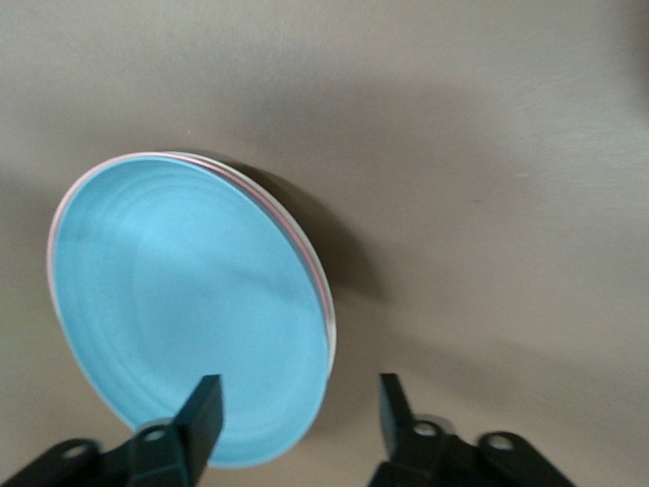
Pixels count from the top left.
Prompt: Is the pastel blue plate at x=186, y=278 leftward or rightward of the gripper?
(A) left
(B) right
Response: A

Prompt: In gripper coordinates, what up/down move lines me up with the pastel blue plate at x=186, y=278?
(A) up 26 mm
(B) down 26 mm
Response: A

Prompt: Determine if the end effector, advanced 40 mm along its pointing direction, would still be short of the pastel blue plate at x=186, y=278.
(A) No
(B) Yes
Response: B

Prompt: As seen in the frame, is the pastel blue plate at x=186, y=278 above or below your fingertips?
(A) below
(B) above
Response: B

